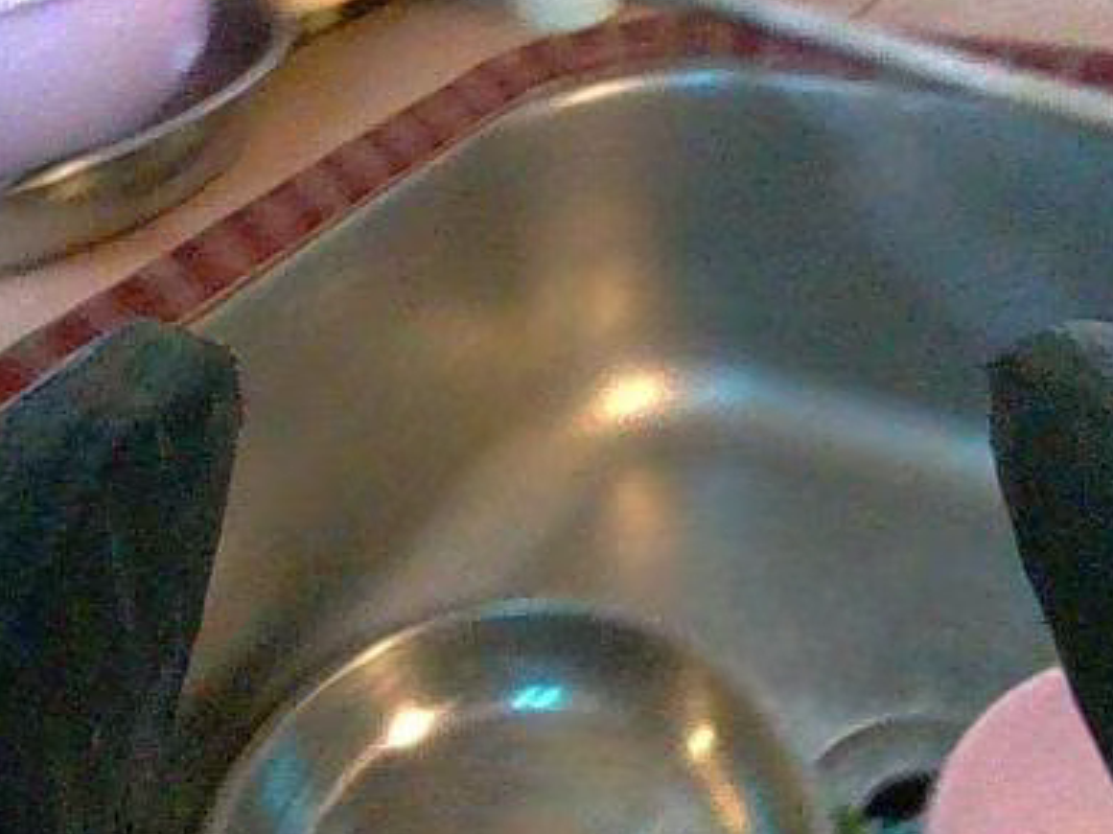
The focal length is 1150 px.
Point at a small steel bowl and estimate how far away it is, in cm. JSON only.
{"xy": [521, 795], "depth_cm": 31.0}
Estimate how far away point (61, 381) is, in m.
0.081
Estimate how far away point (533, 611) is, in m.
0.341
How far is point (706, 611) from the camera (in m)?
0.356
